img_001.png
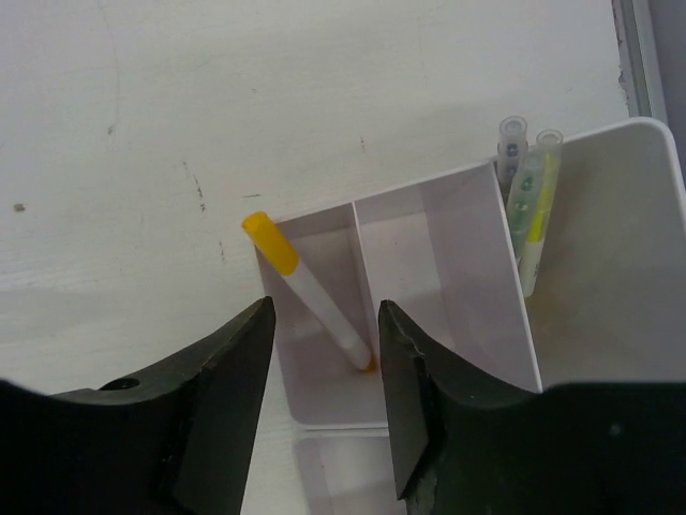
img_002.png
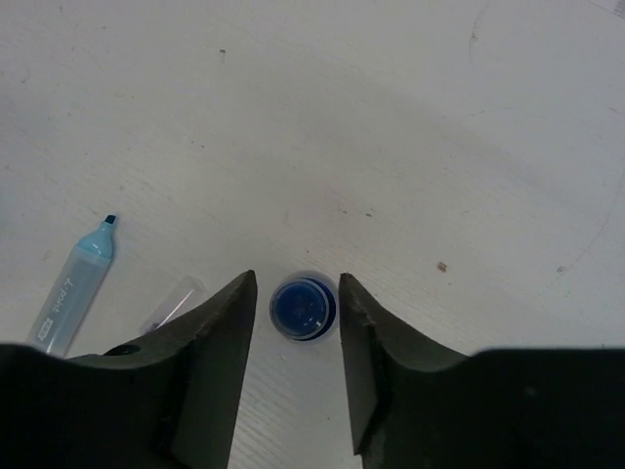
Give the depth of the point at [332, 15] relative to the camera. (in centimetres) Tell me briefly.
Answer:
I'd say 26.7 centimeters.
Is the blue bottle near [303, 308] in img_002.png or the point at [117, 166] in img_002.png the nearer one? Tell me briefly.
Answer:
The blue bottle near [303, 308] in img_002.png.
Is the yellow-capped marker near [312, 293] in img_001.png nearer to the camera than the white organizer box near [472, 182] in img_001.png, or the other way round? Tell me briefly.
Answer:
The white organizer box, it seems.
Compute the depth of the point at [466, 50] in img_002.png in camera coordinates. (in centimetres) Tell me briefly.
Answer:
The point at [466, 50] in img_002.png sits about 26.0 centimeters away.
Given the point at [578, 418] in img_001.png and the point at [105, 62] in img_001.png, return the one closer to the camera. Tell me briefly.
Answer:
That would be the point at [578, 418] in img_001.png.
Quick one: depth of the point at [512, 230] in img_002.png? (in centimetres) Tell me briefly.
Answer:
Estimated at 24.0 centimeters.
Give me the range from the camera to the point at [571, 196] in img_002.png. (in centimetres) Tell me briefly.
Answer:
Its depth is about 24.2 centimeters.
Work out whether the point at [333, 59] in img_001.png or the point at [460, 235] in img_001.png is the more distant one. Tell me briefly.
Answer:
Farther: the point at [333, 59] in img_001.png
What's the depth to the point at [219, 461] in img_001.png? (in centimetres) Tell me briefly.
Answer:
I'd estimate 8.8 centimeters.
